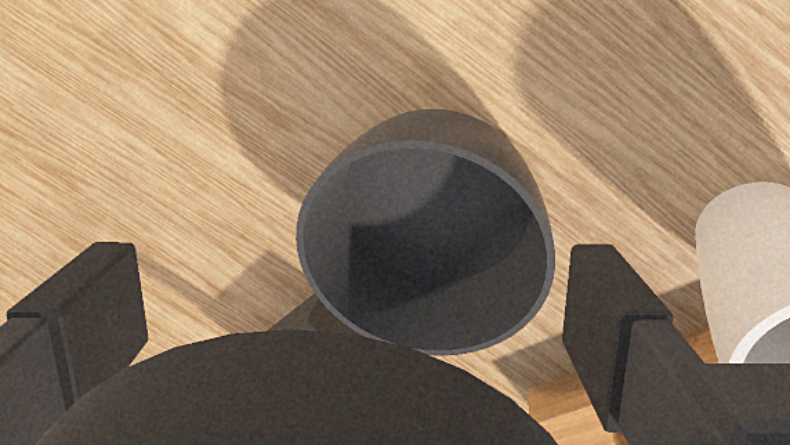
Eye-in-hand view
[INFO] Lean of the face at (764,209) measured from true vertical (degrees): 9
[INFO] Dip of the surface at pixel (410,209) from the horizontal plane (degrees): 0
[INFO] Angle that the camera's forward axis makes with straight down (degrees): 35
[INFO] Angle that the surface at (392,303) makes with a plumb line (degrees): 8
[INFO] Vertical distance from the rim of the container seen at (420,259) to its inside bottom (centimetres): 4
